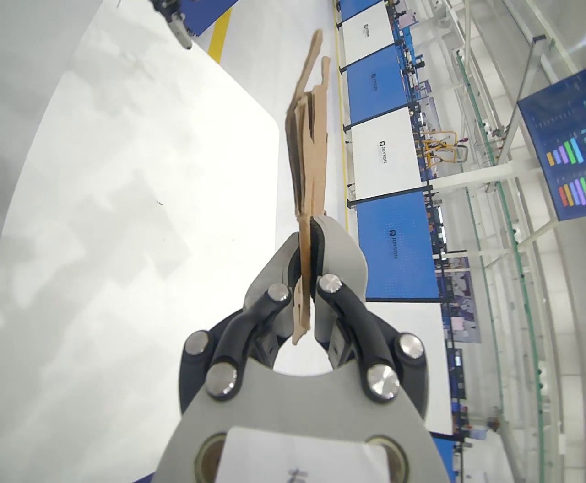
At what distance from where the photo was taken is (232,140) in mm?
686

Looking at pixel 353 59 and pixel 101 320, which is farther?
pixel 353 59

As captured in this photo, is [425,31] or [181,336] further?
[425,31]

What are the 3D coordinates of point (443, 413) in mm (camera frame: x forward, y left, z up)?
(2266, -1642, -2061)

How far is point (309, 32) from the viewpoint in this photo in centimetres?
342.1

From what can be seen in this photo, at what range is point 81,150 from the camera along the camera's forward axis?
0.352 metres

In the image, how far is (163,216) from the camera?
1.538ft

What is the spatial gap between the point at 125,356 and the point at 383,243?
10.132 ft

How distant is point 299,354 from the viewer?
6.662ft

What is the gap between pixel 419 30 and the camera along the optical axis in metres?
4.726

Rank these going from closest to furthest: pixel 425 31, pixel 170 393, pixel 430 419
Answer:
pixel 170 393, pixel 430 419, pixel 425 31

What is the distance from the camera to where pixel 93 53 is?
0.371 metres

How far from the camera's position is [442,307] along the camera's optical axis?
2.593 m

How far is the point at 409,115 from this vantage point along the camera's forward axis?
3.378 metres

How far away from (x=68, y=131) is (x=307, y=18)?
15.056ft

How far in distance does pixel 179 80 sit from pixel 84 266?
19.06 inches

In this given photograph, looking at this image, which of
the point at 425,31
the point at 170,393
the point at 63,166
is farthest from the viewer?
the point at 425,31

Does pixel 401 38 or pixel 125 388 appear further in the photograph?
pixel 401 38

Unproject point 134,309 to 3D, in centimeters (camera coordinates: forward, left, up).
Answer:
(39.6, 30.5, -15.3)

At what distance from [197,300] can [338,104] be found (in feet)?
15.417

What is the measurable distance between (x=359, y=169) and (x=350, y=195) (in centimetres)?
45.8

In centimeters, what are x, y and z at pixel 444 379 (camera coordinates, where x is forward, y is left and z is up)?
(234.5, -167.5, -170.8)

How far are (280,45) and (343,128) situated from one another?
1.880 m
